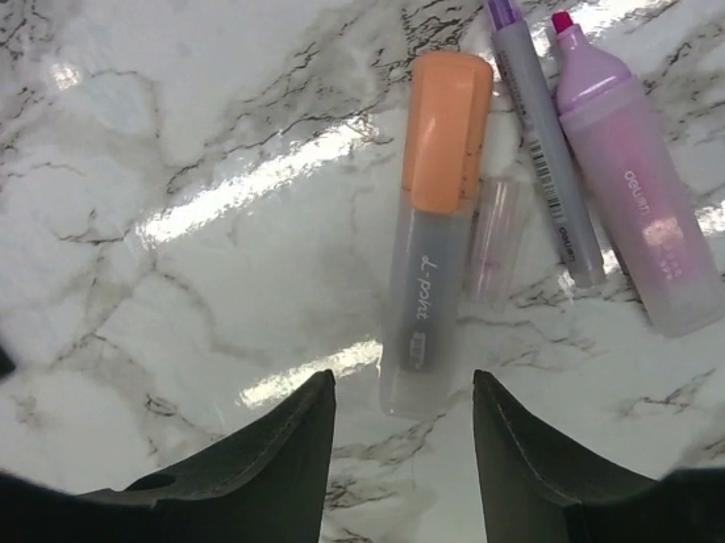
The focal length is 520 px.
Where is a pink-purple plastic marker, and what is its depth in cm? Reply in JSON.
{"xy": [609, 118], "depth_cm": 14.6}
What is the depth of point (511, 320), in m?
0.18
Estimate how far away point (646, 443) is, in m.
0.19
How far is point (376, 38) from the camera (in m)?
0.16
